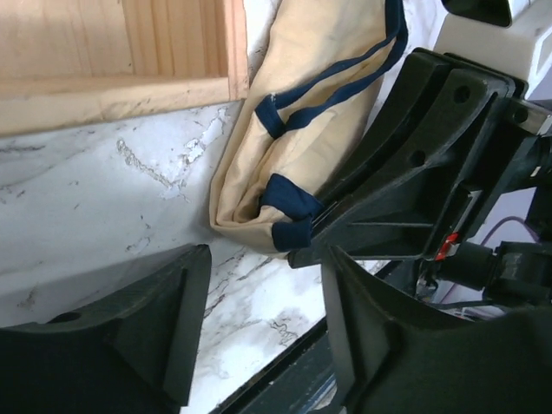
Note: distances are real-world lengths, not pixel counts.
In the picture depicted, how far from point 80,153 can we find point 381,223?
139mm

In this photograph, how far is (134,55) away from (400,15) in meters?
0.17

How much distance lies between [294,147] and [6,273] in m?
0.11

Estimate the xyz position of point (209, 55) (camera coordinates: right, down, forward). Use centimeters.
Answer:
(-1.6, -3.7, 8.3)

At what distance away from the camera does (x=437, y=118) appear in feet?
0.51

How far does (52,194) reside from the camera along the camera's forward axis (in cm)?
10.3

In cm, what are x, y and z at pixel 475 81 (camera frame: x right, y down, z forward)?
(8.5, -5.4, 14.4)

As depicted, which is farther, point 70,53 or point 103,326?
point 70,53

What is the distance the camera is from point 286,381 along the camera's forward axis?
0.25 meters

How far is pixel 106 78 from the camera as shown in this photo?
86 mm

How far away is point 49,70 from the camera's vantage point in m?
0.09

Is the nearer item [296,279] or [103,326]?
[103,326]

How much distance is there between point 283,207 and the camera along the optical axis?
0.479 feet

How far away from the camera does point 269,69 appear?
0.15 m

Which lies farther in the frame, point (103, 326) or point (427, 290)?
point (427, 290)

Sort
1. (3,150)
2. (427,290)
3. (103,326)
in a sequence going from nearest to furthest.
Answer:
(103,326) < (3,150) < (427,290)

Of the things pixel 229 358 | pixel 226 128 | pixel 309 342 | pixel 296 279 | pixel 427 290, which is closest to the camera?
pixel 226 128

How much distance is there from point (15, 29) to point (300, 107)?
112 millimetres

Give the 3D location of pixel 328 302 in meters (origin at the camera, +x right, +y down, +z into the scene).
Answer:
(0.019, 0.034, 0.120)

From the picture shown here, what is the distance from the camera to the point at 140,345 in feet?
0.24

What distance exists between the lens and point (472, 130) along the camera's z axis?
15.3 cm

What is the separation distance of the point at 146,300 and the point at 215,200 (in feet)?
0.23

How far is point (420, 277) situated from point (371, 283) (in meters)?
0.38
